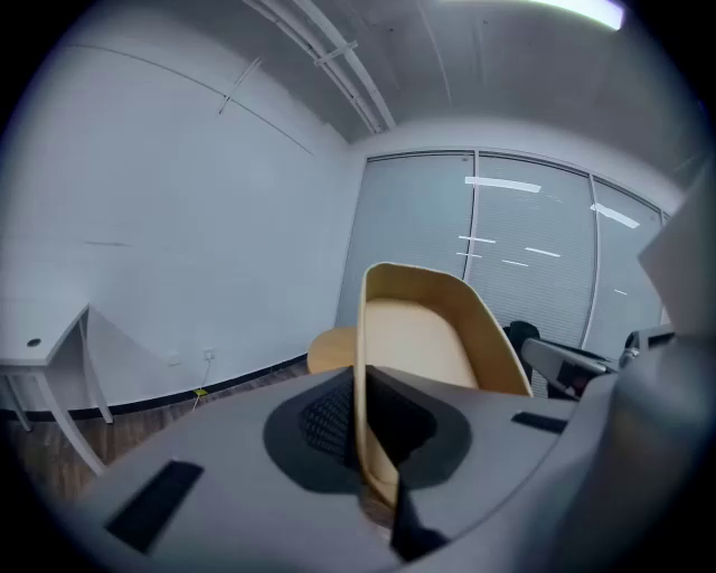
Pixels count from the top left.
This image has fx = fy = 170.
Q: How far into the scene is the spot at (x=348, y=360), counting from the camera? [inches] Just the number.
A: 27.1
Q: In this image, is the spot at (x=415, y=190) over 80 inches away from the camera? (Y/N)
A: N
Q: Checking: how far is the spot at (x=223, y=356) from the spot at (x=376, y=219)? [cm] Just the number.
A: 167.1
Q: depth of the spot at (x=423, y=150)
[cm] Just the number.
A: 114.5
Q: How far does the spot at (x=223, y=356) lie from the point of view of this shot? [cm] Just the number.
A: 101.6
